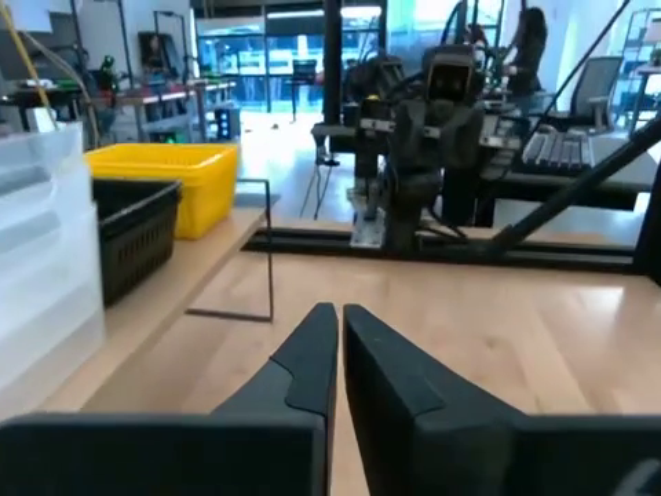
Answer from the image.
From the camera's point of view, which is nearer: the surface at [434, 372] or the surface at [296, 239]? The surface at [434, 372]
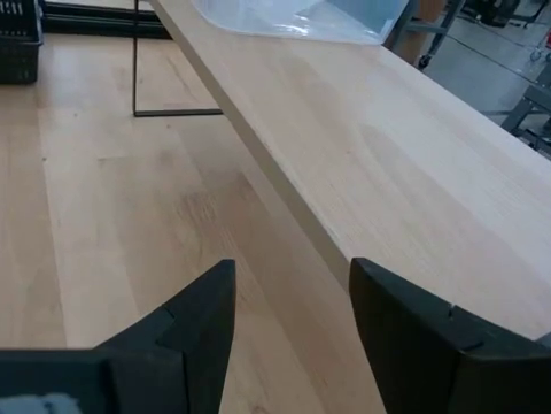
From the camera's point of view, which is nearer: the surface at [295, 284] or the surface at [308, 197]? The surface at [308, 197]
